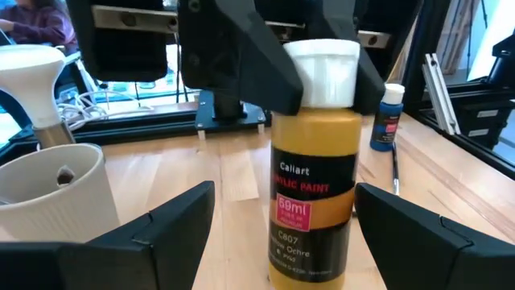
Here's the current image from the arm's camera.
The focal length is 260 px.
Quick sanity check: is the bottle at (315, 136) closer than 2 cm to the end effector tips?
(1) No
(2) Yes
1

